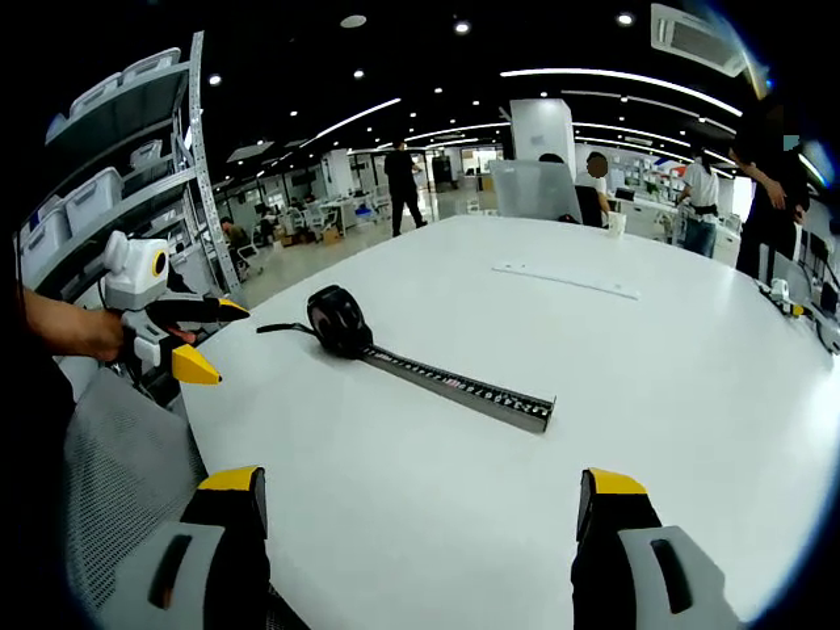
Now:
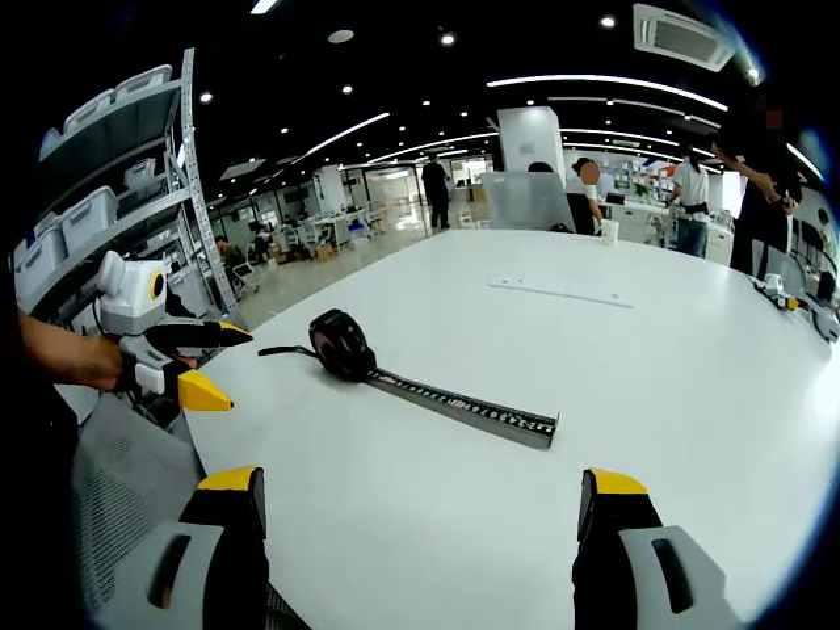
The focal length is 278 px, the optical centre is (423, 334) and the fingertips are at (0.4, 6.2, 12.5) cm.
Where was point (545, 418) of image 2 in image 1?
[541, 401]
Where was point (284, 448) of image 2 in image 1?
[278, 423]
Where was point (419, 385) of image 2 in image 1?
[414, 363]
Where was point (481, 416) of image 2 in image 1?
[475, 397]
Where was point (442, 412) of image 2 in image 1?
[437, 391]
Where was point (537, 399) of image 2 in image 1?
[534, 382]
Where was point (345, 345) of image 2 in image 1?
[342, 321]
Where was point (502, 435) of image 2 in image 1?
[496, 416]
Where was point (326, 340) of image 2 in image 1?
[323, 316]
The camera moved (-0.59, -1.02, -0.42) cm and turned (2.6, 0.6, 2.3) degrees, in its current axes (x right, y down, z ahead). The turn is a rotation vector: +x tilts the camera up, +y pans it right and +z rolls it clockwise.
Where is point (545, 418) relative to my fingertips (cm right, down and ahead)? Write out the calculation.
In image 1: (541, 401)
Lens distortion: small
With the camera's turn undone = (541, 401) rotated by (-2.6, -0.6, -2.3) degrees = (542, 409)
Parallax in y = 409 - 418 = -9 px, too small to triangulate
Depth by eye ≈ 22.7 cm
Right of the camera ≈ 11.1 cm
Down from the camera ≈ 7.6 cm
From the fingertips = (right, down, depth) - fingertips = (11.1, 7.6, 22.7) - (0.4, 6.2, 12.5) = (10.7, 1.4, 10.2) cm
Between the fingers? no
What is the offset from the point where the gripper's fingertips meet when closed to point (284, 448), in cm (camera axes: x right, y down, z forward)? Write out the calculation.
In image 1: (278, 423)
Lens distortion: too large to triangulate
Depth by eye ≈ 26.5 cm
Right of the camera ≈ -15.6 cm
Down from the camera ≈ 12.7 cm
From the fingertips = (right, down, depth) - fingertips = (-15.6, 12.7, 26.5) - (0.4, 6.2, 12.5) = (-16.0, 6.5, 14.0) cm
Between the fingers? no
